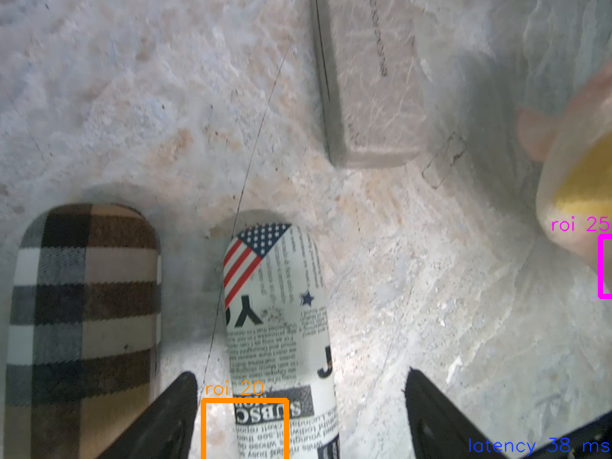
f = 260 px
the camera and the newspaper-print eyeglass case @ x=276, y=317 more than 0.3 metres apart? No
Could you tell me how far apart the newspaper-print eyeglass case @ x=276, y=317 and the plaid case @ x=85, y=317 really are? 0.092 metres
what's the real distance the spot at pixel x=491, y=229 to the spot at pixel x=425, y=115 0.117 metres
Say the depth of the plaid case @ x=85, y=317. 0.119 metres
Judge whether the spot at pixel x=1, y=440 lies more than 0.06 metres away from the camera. Yes
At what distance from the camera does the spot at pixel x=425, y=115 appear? 0.183 metres
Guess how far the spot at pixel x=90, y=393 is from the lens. 0.117 metres
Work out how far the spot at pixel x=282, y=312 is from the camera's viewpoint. 0.147 metres
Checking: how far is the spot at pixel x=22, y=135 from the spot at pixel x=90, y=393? 0.151 metres
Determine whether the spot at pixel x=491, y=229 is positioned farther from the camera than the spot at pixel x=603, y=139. Yes
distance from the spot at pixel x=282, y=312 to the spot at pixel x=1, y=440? 0.173 metres
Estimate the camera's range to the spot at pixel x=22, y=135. 0.155 metres
